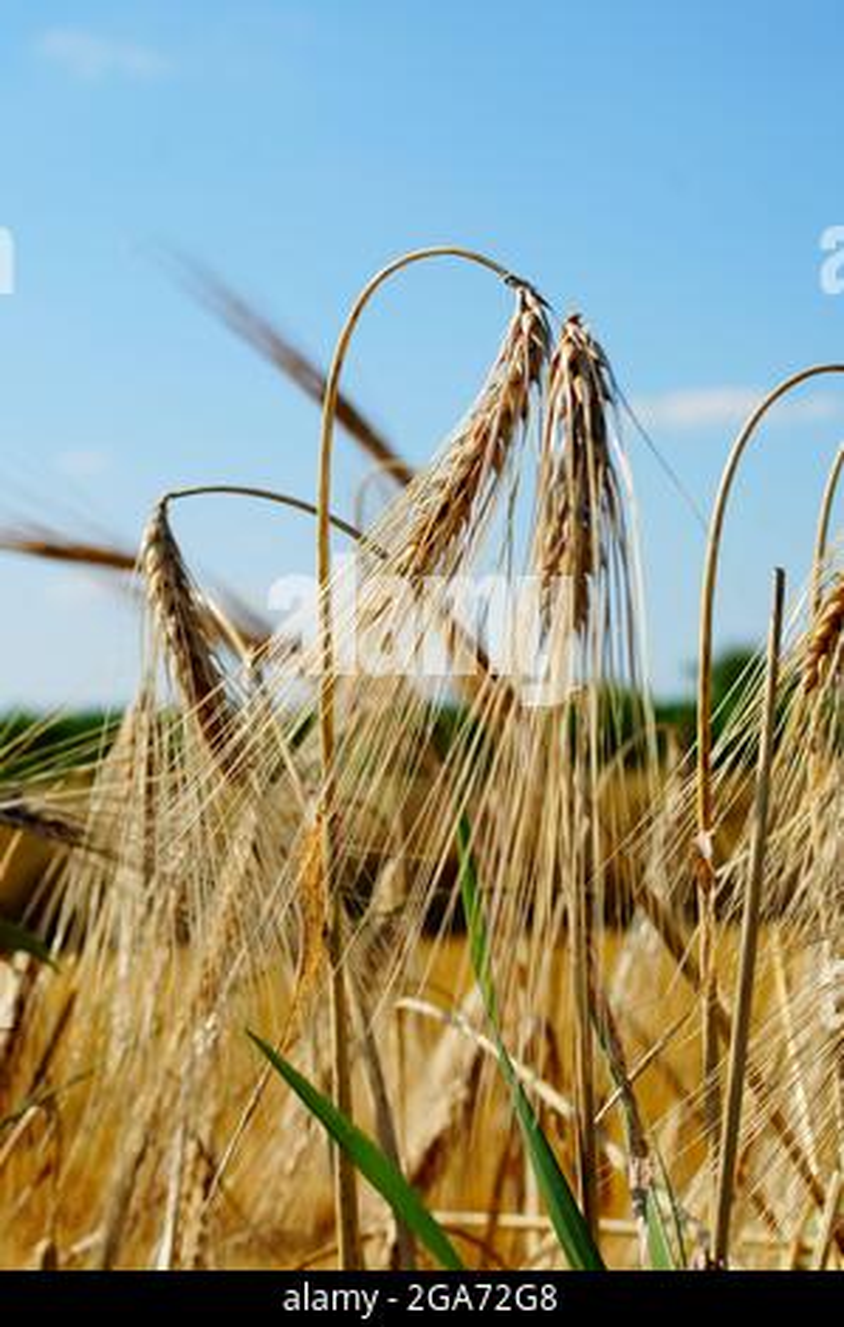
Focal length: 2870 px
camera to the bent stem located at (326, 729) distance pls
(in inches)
29.3 in
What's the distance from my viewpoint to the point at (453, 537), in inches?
28.3 in
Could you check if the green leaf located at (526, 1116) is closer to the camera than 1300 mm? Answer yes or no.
Yes
